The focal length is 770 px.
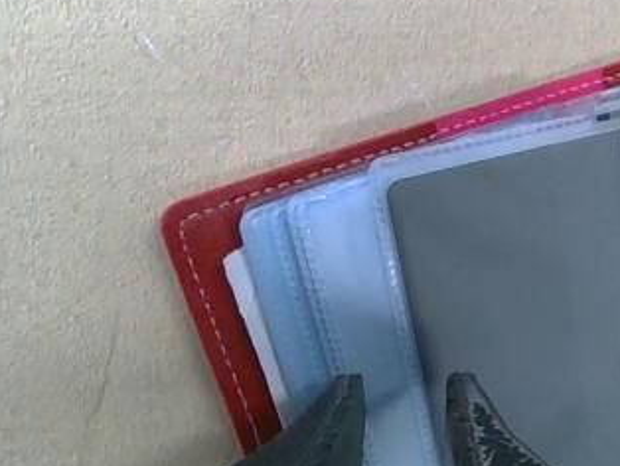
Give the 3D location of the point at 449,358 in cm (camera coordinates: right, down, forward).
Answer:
(2.9, 2.6, 15.6)

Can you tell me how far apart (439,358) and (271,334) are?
35mm

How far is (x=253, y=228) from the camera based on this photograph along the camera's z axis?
0.469 ft

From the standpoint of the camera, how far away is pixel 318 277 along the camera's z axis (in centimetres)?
14.6

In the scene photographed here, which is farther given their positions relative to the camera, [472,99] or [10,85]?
[472,99]

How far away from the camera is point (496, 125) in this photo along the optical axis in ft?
0.52

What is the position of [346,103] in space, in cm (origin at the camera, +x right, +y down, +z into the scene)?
(0.8, -2.6, 15.5)

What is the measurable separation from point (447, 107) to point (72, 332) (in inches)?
3.35

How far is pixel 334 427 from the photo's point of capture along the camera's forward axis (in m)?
0.11

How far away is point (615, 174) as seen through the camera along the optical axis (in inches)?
6.28

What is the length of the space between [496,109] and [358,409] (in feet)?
0.23

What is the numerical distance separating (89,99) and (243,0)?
1.28 inches

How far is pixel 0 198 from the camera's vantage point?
0.14 meters

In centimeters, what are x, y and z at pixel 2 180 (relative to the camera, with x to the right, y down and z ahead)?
(-5.1, -0.9, 14.0)

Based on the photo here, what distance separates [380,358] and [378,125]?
47 millimetres

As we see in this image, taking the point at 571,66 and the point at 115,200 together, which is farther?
the point at 571,66

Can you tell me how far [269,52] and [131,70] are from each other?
0.03 metres

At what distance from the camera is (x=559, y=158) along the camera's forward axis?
0.511 feet

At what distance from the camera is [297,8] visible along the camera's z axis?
149 millimetres

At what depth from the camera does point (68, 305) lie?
14.6 centimetres

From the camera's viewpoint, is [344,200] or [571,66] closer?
[344,200]
